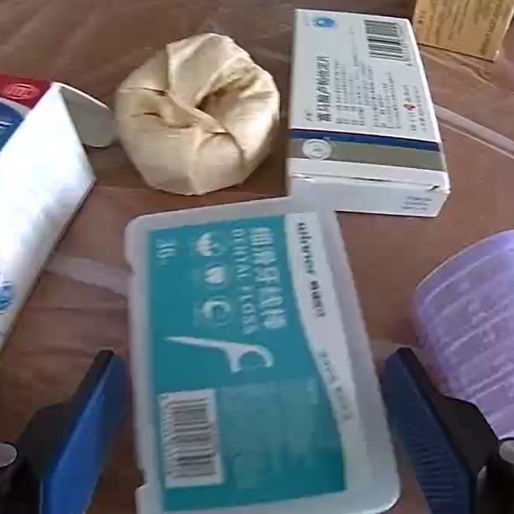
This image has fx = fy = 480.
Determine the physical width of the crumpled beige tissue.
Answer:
Width-wise, the crumpled beige tissue comes in at 5.3 cm.
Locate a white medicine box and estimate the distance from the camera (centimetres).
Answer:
(360, 110), 15.2 cm
